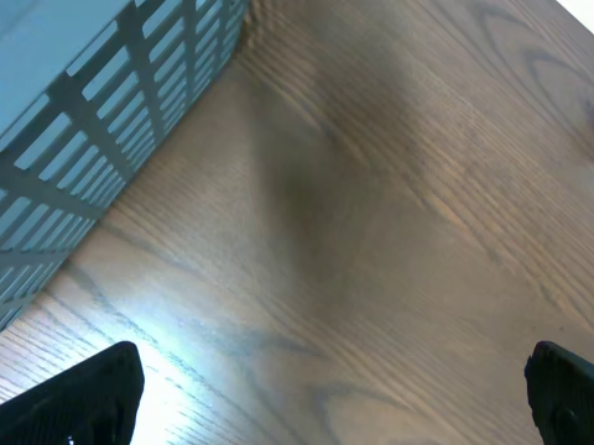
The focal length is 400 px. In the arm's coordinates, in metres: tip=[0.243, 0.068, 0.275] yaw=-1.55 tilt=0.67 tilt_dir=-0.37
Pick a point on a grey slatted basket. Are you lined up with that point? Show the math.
Grey slatted basket: at (15, 214)
Spot straight below the gripper: (238, 305)
Gap right in the picture ≈ -0.114 m
Gap up in the picture ≈ 0.049 m
Picture right, in the arm's axes = (cos(yaw), sin(yaw)) = (cos(-1.55), sin(-1.55)) = (0.021, -1.000)
Picture up, in the arm's axes = (-sin(yaw), cos(yaw)) = (1.000, 0.021)
Move = gap right × picture right + gap up × picture up = -0.114 × (0.021, -1.000) + 0.049 × (1.000, 0.021) = (0.047, 0.115) m
New position = tip + move = (0.243, 0.068) + (0.047, 0.115) = (0.290, 0.183) m
Distance to move = √(0.047² + 0.115²) = 0.124 m
Lined up (within 0.02 m)? 0.124 ≥ 0.02, so no
